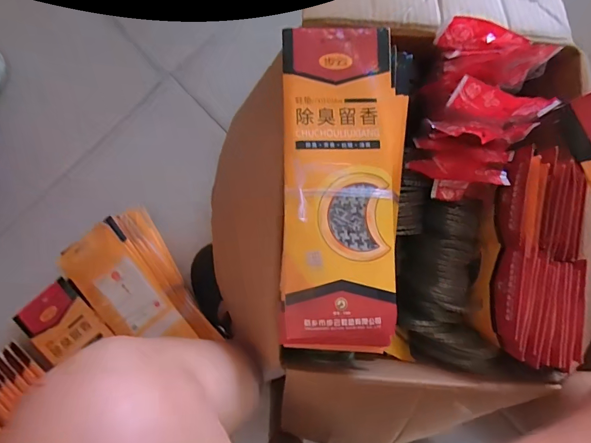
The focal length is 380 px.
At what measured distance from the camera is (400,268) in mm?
490

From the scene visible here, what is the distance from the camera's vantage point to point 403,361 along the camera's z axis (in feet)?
1.499

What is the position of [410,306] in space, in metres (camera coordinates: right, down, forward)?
(0.145, 0.106, 0.474)

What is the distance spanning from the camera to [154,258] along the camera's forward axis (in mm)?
615

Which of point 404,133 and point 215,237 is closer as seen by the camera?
point 404,133

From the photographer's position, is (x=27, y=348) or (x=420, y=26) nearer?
(x=420, y=26)

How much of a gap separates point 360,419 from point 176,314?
30.0cm

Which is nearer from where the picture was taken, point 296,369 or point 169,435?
point 169,435

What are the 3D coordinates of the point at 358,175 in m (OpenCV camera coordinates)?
(0.061, -0.044, 0.365)

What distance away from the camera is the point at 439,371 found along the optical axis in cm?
43.8

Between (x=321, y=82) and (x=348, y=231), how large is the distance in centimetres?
14.8

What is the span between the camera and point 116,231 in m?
0.575

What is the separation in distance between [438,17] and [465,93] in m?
0.106

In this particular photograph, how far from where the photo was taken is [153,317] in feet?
1.868

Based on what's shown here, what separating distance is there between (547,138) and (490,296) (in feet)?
0.593

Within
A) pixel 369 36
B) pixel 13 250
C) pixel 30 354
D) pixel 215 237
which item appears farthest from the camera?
pixel 13 250

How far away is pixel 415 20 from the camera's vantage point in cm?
39.9

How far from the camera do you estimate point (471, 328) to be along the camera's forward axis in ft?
1.504

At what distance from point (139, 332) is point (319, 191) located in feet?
1.247

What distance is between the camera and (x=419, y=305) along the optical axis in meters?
0.465

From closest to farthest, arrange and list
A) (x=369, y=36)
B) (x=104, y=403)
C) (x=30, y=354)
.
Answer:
1. (x=104, y=403)
2. (x=369, y=36)
3. (x=30, y=354)

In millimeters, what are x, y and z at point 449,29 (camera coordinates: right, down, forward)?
(158, -197, 385)

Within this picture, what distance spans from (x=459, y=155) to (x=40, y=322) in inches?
26.63
